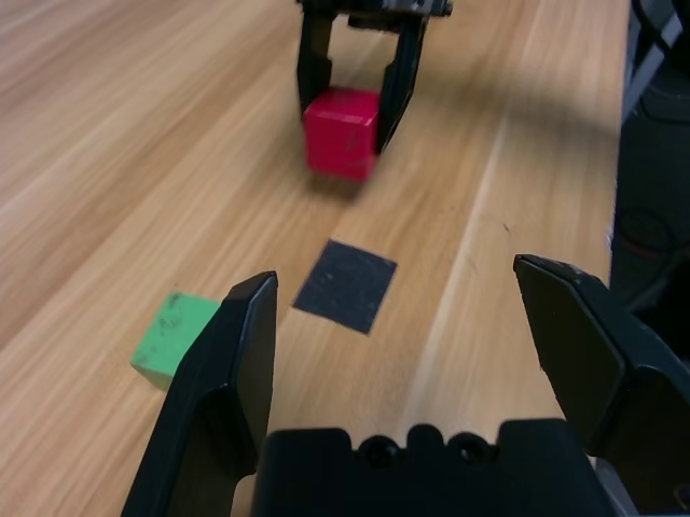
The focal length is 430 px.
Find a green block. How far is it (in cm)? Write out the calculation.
Position in the image: (174, 339)
Edge pixels: (145, 377), (196, 297)
Apparent size = sqrt((196 - 145)**2 + (377 - 297)**2) = 95 px
Real size ~ 4.4 cm
Depth = focal length * real size / apparent size = 430 * 4.4 / 95 = 19.9 cm
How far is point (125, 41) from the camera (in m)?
0.43
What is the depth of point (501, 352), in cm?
23.7
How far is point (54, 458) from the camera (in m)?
0.21
